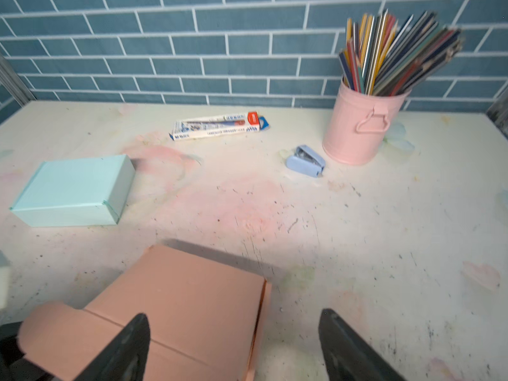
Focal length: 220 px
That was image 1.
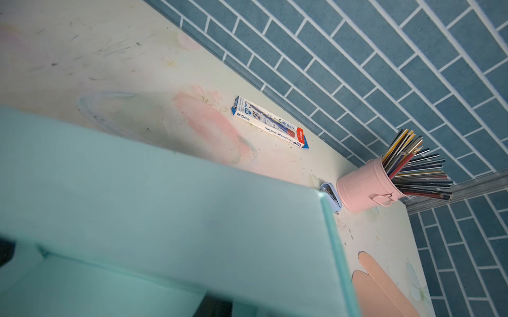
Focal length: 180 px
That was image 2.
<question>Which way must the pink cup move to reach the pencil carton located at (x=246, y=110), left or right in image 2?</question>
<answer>left</answer>
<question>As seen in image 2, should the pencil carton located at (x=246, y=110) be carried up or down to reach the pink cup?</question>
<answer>down</answer>
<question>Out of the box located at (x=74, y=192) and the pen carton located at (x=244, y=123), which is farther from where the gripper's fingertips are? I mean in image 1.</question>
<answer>pen carton</answer>
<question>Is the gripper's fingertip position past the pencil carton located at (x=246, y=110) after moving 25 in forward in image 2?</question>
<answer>yes</answer>
